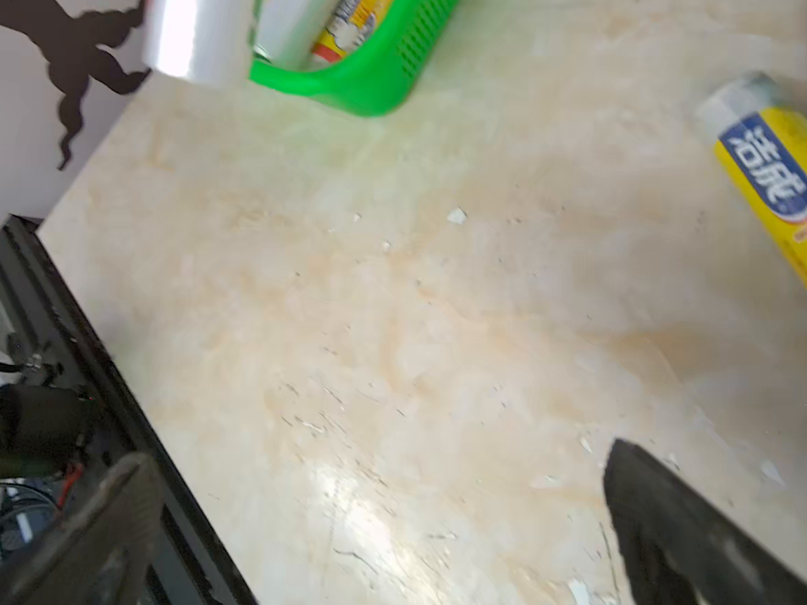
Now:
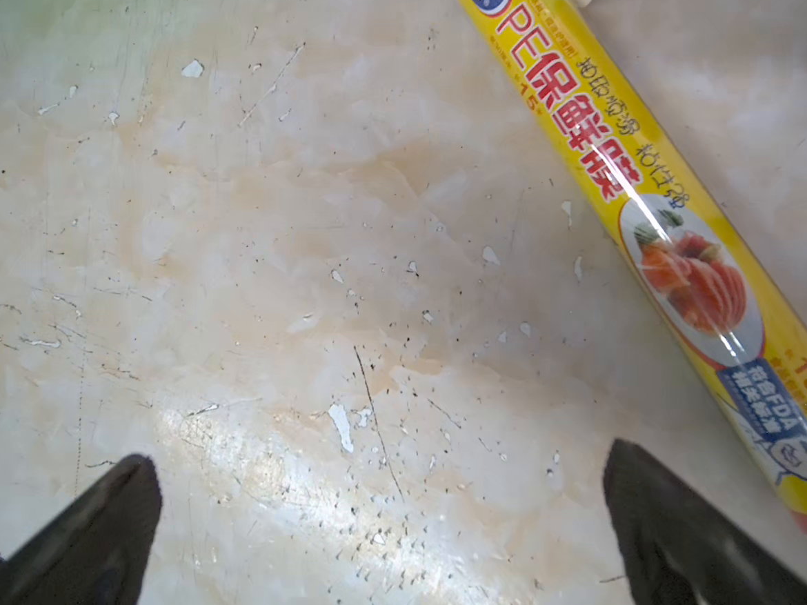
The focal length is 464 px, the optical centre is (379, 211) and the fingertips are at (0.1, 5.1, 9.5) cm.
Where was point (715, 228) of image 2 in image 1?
out of view
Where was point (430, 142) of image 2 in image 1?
[698, 328]
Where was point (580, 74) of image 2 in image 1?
out of view
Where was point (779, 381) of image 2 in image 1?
out of view
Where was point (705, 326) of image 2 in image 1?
out of view
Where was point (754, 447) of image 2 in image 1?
out of view
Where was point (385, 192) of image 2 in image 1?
[643, 369]
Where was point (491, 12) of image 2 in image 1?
[788, 218]
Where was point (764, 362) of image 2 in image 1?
out of view
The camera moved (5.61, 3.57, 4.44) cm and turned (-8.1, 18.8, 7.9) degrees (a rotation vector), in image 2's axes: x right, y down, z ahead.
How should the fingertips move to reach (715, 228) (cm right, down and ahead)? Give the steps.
Match in image 1: out of view, so can't triangulate
Depth ≈ 18.0 cm
Right of the camera = (x - centre x) · depth / focal length = (715 - 379) · 18.0 / 464 = 13.0 cm
Down from the camera = (y - centre y) · depth / focal length = (228 - 211) · 18.0 / 464 = 0.7 cm
From the fingertips = (right, down, depth) - fingertips = (13.0, 0.7, 18.0) - (0.1, 5.1, 9.5) = (12.9, -4.4, 8.5) cm
Between the fingers? no
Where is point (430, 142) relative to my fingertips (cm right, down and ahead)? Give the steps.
Match in image 1: (698, 328)
Lens distortion: small
Without the rotation = (698, 328) rotated by (8.1, -18.8, -7.9) degrees = (513, 220)
Parallax in x = 513 - 430 = 83 px
Pixels from centre = 513 - 379 = 134 px
Depth = (focal length · move right - pixels from centre · move ahead) / parallax = (464 · 5.61 - 134 · 4.44) / 83 = (2603.04 - 594.96) / 83 = 2008.08 / 83 = 24.2 cm
Right of the camera ≈ 2.7 cm
Down from the camera ≈ -3.3 cm
From the fingertips = (right, down, depth) - fingertips = (2.7, -3.3, 24.2) - (0.1, 5.1, 9.5) = (2.6, -8.4, 14.7) cm
Between the fingers? no
